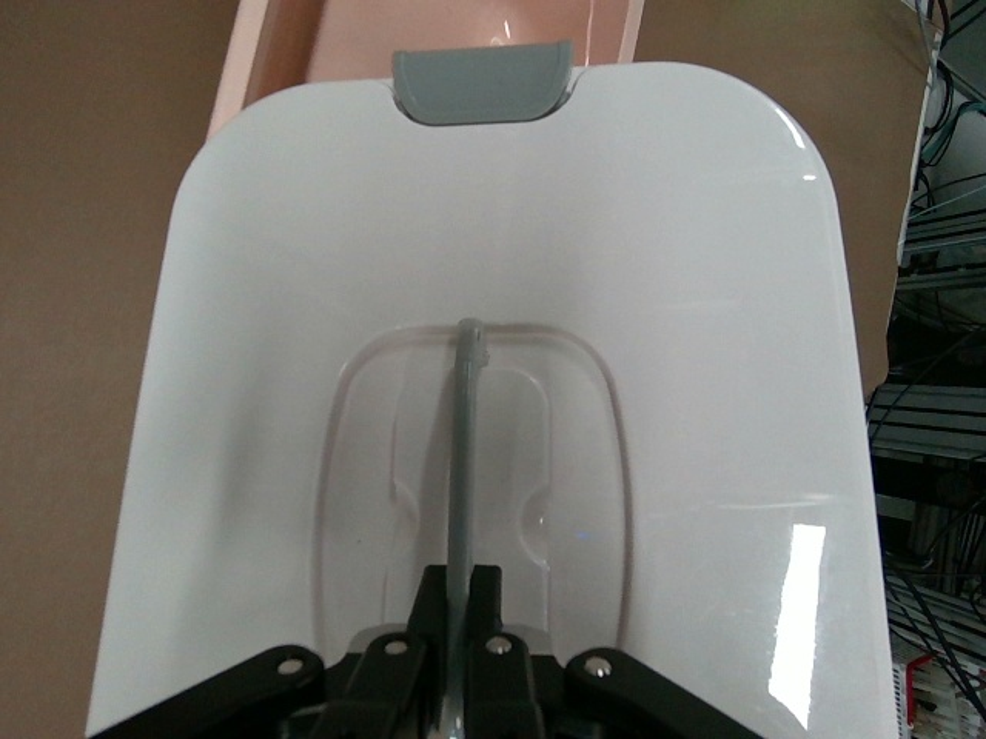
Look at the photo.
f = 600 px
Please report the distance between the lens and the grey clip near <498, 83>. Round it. about 20cm
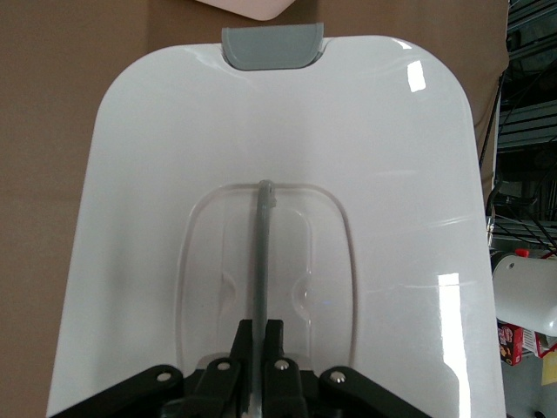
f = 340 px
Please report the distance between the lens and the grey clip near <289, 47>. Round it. about 20cm
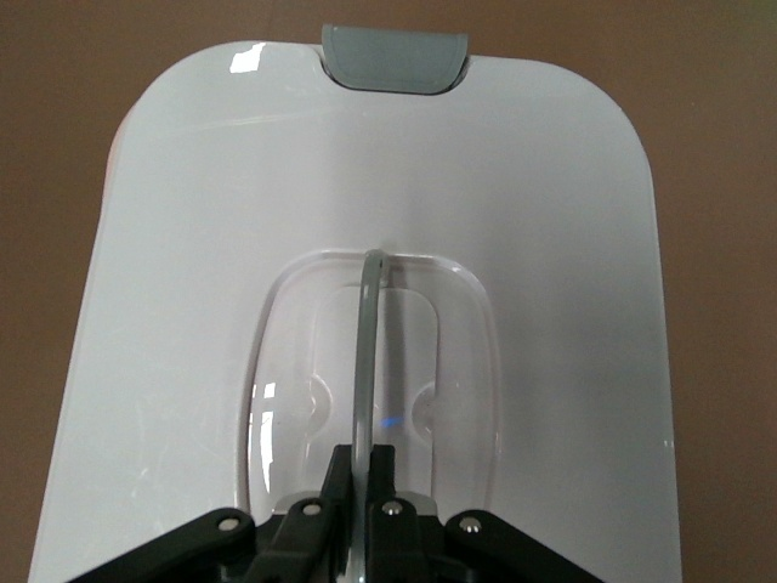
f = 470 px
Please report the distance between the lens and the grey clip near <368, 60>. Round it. about 21cm
